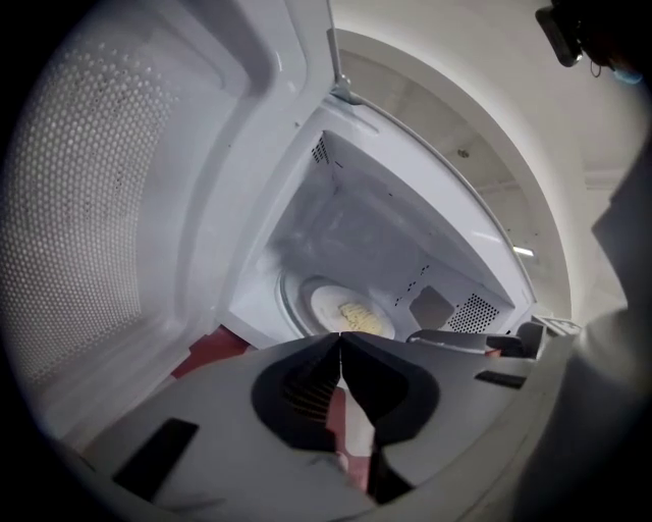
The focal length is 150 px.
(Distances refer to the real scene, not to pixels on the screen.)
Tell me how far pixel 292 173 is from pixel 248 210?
40 millimetres

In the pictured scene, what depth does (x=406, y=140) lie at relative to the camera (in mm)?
83

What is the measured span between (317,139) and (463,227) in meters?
0.12

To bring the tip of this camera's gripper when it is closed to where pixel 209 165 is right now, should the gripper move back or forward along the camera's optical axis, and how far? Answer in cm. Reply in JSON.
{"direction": "back", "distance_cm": 6.2}

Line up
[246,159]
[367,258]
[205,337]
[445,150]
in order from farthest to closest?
[445,150]
[367,258]
[205,337]
[246,159]

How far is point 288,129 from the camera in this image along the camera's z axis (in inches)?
2.71

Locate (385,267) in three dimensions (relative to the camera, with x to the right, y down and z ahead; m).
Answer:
(0.125, 0.028, 0.367)

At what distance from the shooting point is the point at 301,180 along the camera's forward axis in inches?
4.53

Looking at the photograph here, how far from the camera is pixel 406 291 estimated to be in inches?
14.10

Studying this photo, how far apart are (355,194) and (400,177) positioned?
23.2 cm

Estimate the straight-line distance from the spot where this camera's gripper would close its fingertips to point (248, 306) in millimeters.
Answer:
109

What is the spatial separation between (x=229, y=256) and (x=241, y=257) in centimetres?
1.3

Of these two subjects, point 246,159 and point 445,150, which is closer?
point 246,159

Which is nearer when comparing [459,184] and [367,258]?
[459,184]

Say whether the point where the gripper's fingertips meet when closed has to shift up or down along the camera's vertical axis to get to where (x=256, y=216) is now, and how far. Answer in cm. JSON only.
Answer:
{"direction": "up", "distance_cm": 8.1}

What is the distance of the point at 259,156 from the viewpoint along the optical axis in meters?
0.07

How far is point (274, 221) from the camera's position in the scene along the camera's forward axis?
0.12 metres

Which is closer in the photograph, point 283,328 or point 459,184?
point 459,184

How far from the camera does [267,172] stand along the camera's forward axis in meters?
0.08

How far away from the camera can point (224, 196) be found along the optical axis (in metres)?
0.07

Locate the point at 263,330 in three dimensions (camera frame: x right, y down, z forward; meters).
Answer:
(-0.072, 0.076, 0.138)

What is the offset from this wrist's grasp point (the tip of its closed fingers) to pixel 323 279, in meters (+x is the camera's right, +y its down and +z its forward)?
(-0.031, -0.006, 0.196)

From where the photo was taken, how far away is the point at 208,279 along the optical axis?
0.09 metres

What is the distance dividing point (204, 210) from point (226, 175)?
20mm

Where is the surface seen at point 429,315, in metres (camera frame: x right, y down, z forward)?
(0.176, 0.110, 0.249)

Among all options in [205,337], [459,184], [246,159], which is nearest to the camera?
[246,159]

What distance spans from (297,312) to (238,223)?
138 millimetres
